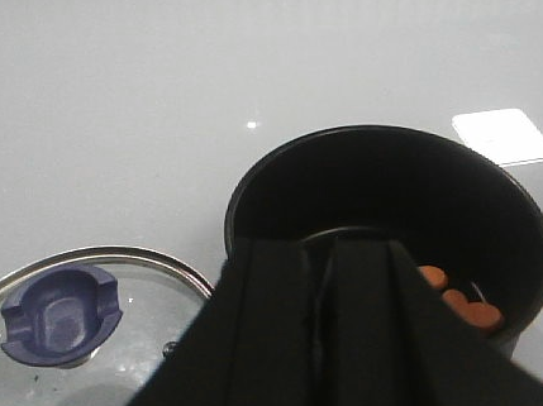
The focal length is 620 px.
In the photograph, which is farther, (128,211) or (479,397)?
(128,211)

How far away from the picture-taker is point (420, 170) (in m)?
0.398

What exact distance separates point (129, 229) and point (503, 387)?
0.403 m

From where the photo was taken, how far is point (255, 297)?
9.4cm

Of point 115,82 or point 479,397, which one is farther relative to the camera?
point 115,82

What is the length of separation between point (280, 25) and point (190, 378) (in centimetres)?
63.7

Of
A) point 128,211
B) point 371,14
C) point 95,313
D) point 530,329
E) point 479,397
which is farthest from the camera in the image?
point 371,14

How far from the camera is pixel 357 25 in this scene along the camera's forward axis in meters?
0.678

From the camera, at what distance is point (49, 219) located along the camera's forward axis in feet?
1.527

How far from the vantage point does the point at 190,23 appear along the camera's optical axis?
0.685m

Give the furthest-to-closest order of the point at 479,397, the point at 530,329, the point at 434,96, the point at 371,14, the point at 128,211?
the point at 371,14 > the point at 434,96 > the point at 128,211 > the point at 530,329 > the point at 479,397

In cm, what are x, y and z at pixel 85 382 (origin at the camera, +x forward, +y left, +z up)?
(37.2, 10.3, -9.9)

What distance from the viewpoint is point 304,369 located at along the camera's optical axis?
82 mm

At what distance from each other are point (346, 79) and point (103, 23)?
280 millimetres

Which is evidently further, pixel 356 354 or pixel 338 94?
pixel 338 94

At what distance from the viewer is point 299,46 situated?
2.119ft

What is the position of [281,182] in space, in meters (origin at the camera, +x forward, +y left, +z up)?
(0.393, -0.006, 0.013)

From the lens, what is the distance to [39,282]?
35.0 centimetres

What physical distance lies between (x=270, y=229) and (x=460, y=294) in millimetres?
125

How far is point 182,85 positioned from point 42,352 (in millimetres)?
327

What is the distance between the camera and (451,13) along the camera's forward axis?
2.293ft

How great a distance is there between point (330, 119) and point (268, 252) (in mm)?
456

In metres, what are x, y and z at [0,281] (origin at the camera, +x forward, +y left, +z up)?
(0.415, 0.168, -0.048)
